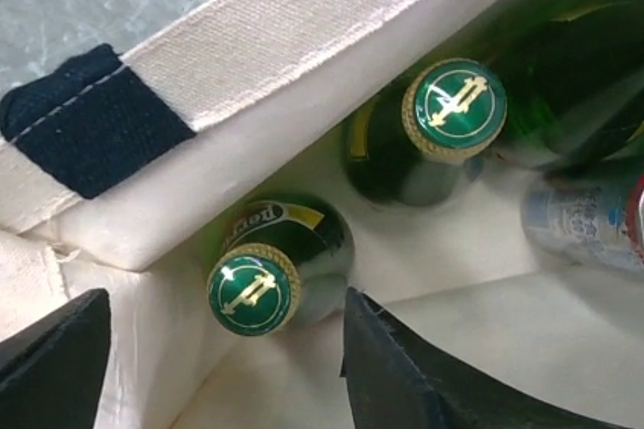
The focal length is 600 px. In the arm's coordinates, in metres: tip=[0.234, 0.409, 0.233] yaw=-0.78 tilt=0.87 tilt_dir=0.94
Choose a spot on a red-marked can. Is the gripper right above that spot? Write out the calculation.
Red-marked can: at (640, 216)
Spot straight below the gripper: (243, 290)
Offset right in the picture ≈ 0.132 m
Offset up in the picture ≈ 0.022 m
Picture right, in the arm's axes = (cos(yaw), sin(yaw)) = (cos(-0.78), sin(-0.78)) = (0.711, -0.703)
Picture up, in the arm's axes = (-sin(yaw), cos(yaw)) = (0.703, 0.711)
Move = offset right × picture right + offset up × picture up = 0.132 × (0.711, -0.703) + 0.022 × (0.703, 0.711) = (0.109, -0.077) m
New position = tip + move = (0.234, 0.409) + (0.109, -0.077) = (0.343, 0.332) m
Length of the move = √(0.109² + (-0.077)²) = 0.133 m
Lined up (within 0.02 m)? 0.133 ≥ 0.02, so no
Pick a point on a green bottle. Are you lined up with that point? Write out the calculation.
Green bottle: at (596, 72)
Spot straight below the gripper: (243, 290)
Offset right in the picture ≈ 0.116 m
Offset up in the picture ≈ 0.072 m
Picture right, in the arm's axes = (cos(yaw), sin(yaw)) = (cos(-0.78), sin(-0.78)) = (0.711, -0.703)
Picture up, in the arm's axes = (-sin(yaw), cos(yaw)) = (0.703, 0.711)
Move = offset right × picture right + offset up × picture up = 0.116 × (0.711, -0.703) + 0.072 × (0.703, 0.711) = (0.133, -0.030) m
New position = tip + move = (0.234, 0.409) + (0.133, -0.030) = (0.367, 0.379) m
Length of the move = √(0.133² + (-0.030)²) = 0.136 m
Lined up (within 0.02 m)? 0.136 ≥ 0.02, so no
